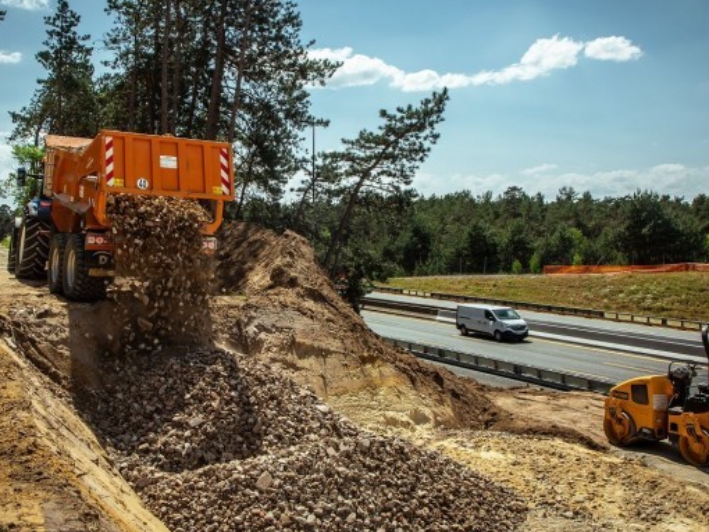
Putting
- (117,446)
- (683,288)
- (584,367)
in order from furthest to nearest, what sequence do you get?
(683,288), (584,367), (117,446)

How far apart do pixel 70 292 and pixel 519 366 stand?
17227 millimetres

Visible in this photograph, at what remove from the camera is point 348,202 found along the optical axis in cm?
3189

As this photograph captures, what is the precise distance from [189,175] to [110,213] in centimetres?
140

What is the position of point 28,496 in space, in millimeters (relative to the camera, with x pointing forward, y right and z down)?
(5082, -2379, 1682)

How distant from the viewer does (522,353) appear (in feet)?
103

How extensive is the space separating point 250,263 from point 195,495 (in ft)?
33.6

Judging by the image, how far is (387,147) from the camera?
31073 mm

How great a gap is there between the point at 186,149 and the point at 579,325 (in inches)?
1334

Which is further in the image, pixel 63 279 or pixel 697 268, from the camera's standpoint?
pixel 697 268

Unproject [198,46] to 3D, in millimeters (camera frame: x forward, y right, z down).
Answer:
(30522, -7006, -9838)

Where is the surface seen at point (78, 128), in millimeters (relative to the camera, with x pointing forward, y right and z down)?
(49025, -19769, -9864)

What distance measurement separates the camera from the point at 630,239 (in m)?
74.8

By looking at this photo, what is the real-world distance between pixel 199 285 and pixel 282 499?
4321 millimetres

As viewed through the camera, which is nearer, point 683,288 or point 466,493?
point 466,493

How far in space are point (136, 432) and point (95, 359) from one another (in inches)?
74.9

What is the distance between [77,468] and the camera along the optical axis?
6.24 metres

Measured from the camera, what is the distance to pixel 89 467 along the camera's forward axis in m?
6.86

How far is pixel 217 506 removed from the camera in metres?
7.82

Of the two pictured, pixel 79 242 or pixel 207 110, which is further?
pixel 207 110

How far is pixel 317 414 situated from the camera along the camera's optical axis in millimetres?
10242

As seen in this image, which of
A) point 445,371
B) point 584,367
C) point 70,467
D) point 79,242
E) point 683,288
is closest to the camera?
point 70,467

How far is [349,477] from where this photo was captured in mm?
8818
